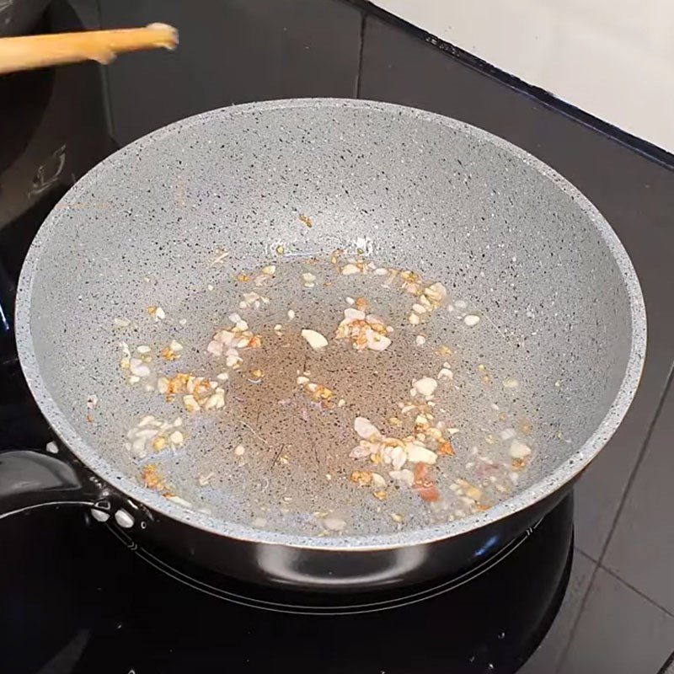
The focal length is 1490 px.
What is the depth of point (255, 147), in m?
0.870
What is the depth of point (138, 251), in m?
0.848
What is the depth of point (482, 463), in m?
0.757
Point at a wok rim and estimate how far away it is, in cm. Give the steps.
Position in the image: (335, 540)
Opposite edges: (19, 338), (643, 363)
Size in the image = √((643 - 19)² + (363 - 338)²) = 625 px
Physical size ≈ 28.0 cm
Distance = focal length · physical size / size in the image = 1490 · 28.0 / 625 = 66.8 cm
